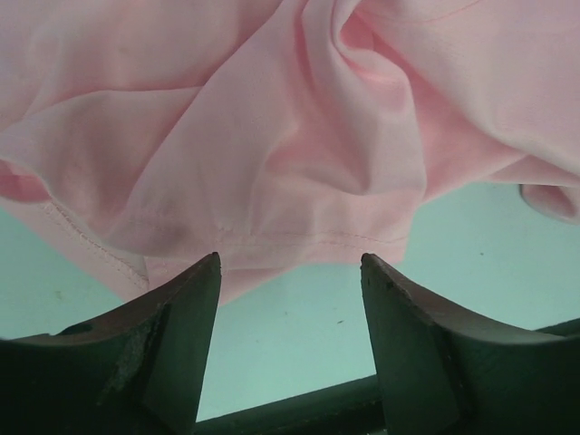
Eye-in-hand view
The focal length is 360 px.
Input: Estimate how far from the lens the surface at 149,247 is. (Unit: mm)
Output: 162 mm
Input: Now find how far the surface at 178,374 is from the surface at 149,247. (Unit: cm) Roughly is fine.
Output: 8 cm
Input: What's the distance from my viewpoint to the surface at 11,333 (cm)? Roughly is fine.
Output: 18 cm
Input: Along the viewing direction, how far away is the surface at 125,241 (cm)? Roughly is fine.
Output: 16 cm
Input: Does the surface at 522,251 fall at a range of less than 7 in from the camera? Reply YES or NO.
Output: NO
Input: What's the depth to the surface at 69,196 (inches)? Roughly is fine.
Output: 6 in
